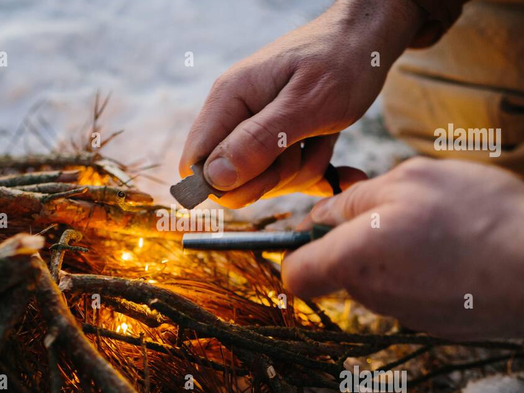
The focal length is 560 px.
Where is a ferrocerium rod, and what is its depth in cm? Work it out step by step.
Location: (253, 239)
Endpoints: (182, 244), (332, 228)
Apparent size = sqrt((332 - 182)^2 + (244 - 228)^2) = 151 px
Actual size: about 8.5 cm
Distance = focal length * actual size / apparent size = 560 * 8.5 / 151 = 31.5 cm
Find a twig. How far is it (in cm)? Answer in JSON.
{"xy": [125, 392], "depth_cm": 25.4}
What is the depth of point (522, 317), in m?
0.250
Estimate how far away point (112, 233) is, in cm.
38.2
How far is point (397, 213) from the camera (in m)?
0.256
